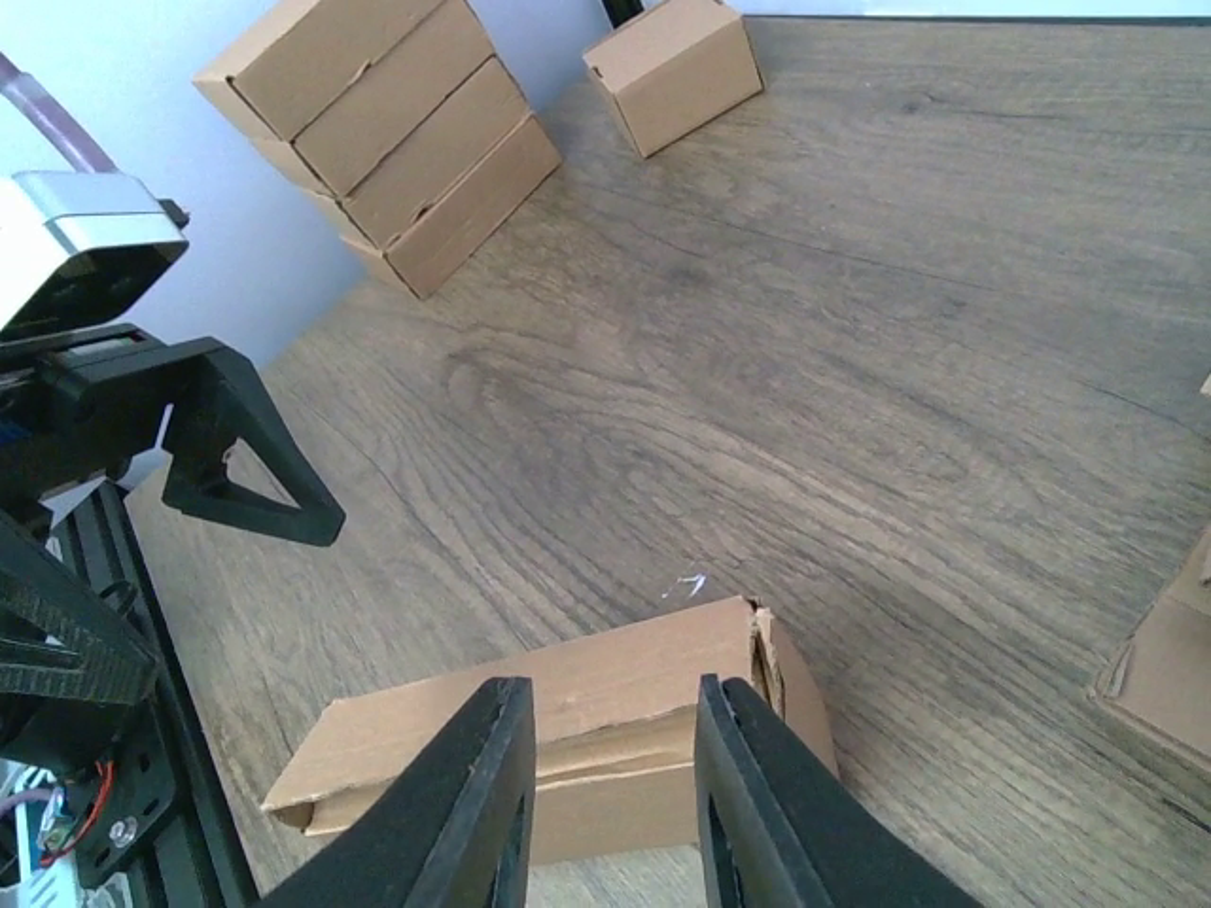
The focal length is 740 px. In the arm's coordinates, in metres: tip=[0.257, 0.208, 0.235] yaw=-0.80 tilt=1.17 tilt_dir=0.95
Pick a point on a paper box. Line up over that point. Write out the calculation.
Paper box: pixel (1155, 685)
Spot straight below the gripper: below the image
Offset right in the image ~ 0.107 m
Offset up in the image ~ 0.061 m
Image right, in the arm's axes = (cos(yaw), sin(yaw)) = (cos(-0.80), sin(-0.80)) = (0.697, -0.717)
Image up, in the arm's axes = (-sin(yaw), cos(yaw)) = (0.717, 0.697)
Move = offset right * image right + offset up * image up = 0.107 * (0.697, -0.717) + 0.061 * (0.717, 0.697) = (0.118, -0.034) m
Goal = tip + move = (0.257, 0.208) + (0.118, -0.034) = (0.375, 0.174) m
Distance to move = sqrt(0.118**2 + (-0.034)**2) = 0.123 m
Lined up already (within 0.02 m)? 0.123 >= 0.02, so no
